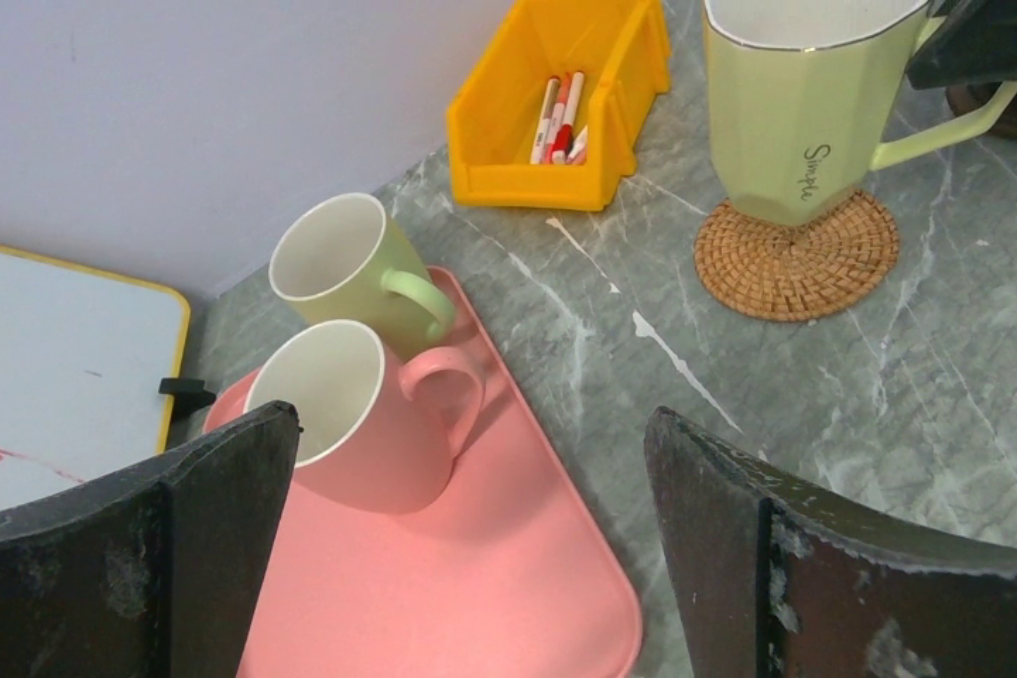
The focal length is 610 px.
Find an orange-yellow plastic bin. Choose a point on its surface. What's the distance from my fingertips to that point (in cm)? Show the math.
Where the fingertips would meet: at (467, 414), depth ≈ 14.9 cm
Orange-yellow plastic bin: at (596, 36), depth ≈ 48.4 cm
Ahead = object depth - fingertip depth = 48.4 - 14.9 = 33.5 cm
Right of the fingertips ≈ 8.9 cm
Down from the fingertips ≈ -26.2 cm
Distance = √(ahead² + right² + down²) = √(33.5² + 8.9² + (-26.2)²) = 43.4 cm
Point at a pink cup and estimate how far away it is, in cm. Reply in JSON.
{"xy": [380, 451], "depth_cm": 29.1}
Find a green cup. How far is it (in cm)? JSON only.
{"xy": [363, 281], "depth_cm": 33.8}
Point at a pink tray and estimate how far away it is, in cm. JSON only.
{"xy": [475, 589], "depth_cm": 31.9}
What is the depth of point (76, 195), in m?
0.476
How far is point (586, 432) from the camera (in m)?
0.345
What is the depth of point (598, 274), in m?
0.403
